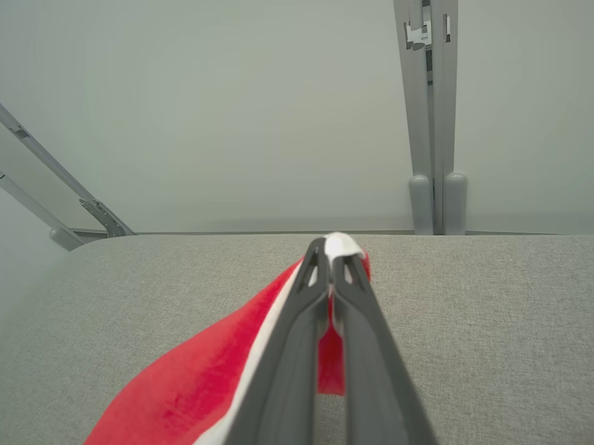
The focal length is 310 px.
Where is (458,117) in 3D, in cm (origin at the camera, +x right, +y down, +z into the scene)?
(24.2, -15.7, 43.7)

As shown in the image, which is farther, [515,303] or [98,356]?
[98,356]

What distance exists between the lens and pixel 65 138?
75.6 cm

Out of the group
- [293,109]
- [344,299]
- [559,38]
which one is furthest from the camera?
[293,109]

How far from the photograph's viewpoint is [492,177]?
487 millimetres

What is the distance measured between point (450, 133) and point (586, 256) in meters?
0.277

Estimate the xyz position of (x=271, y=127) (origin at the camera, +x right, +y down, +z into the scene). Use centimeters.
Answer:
(-4.4, -17.1, 54.9)

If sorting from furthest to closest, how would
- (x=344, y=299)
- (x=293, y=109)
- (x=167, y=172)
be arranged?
(x=167, y=172) > (x=293, y=109) > (x=344, y=299)

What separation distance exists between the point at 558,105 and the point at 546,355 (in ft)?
1.167

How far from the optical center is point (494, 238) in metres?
0.292

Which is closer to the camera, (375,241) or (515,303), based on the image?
(515,303)

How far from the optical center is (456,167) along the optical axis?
49.7 cm

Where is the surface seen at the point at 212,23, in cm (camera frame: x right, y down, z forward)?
(-12.4, -29.2, 44.8)

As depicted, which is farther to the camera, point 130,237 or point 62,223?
point 62,223

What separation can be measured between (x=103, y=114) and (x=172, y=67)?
240mm

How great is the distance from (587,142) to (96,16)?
772 millimetres

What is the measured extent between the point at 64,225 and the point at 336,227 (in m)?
0.779

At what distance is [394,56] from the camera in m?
0.406

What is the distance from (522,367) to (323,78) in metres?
0.429

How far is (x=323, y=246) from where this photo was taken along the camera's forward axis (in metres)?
0.102

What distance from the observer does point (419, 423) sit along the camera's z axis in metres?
0.049

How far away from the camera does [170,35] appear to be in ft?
1.578

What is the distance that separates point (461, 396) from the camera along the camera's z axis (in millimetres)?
196
